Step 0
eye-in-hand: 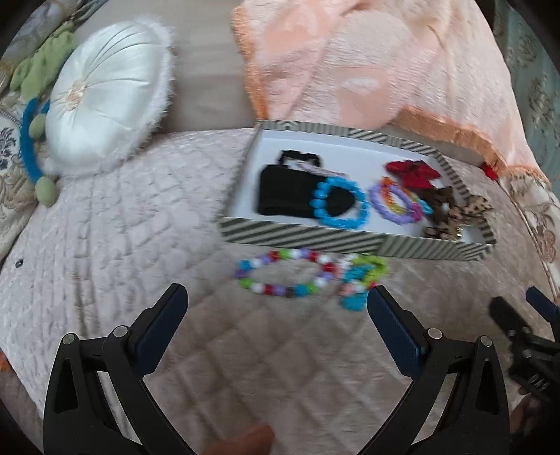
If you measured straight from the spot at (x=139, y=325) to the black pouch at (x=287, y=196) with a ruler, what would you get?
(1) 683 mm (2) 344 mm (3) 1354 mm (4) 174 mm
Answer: 4
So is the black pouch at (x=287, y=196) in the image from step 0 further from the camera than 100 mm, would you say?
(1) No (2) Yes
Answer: 2
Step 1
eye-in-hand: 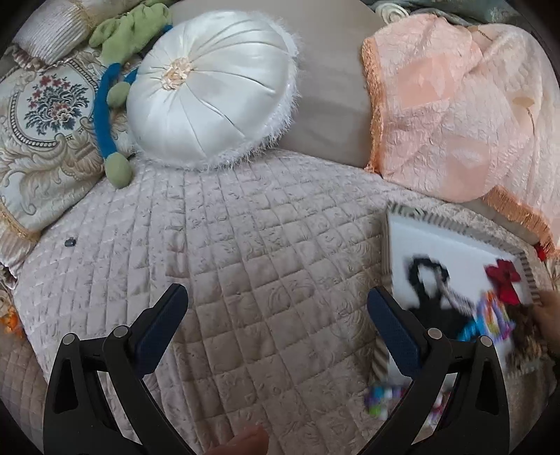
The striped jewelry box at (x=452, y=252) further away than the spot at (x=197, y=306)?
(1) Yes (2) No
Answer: 1
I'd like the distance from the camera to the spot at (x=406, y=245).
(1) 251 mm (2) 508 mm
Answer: 1
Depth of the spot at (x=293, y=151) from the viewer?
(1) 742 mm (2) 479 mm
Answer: 2
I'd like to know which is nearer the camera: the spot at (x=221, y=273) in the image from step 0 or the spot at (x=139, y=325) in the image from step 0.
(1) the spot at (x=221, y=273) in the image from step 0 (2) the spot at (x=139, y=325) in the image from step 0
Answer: 2
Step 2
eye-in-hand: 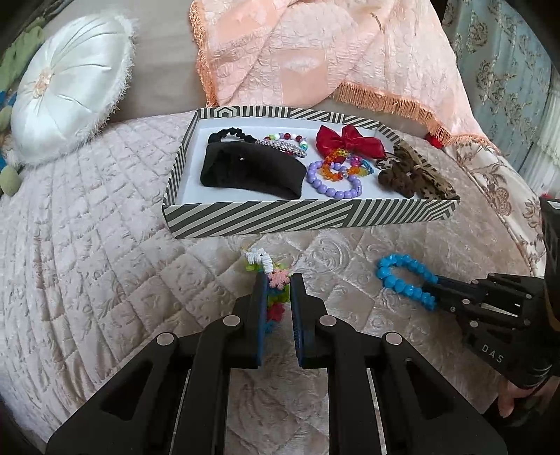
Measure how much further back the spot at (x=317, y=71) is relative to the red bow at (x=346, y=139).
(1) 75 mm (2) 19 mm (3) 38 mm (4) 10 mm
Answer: 1
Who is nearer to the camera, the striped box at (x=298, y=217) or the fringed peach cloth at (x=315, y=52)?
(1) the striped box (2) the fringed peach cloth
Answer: 1
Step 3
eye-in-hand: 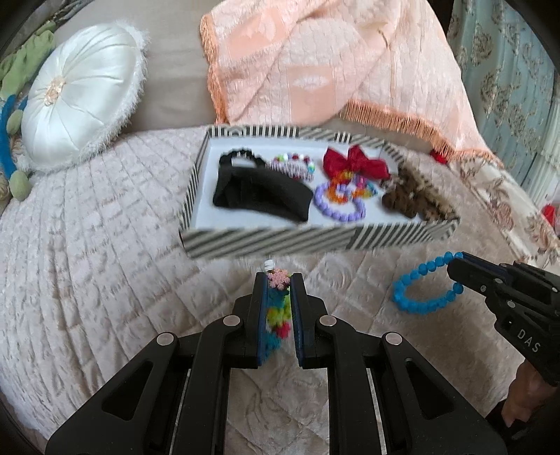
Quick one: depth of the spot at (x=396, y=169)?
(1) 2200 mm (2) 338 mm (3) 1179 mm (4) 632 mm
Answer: 2
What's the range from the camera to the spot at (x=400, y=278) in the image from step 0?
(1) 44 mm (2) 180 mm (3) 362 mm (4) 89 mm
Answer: 2
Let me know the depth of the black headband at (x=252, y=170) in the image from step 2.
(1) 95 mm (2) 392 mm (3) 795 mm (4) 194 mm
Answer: 4
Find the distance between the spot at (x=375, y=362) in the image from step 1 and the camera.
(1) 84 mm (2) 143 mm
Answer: 2
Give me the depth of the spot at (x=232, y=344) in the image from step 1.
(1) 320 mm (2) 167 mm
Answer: 2
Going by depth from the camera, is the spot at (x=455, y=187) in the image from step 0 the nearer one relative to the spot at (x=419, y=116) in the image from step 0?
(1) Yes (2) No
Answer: 1
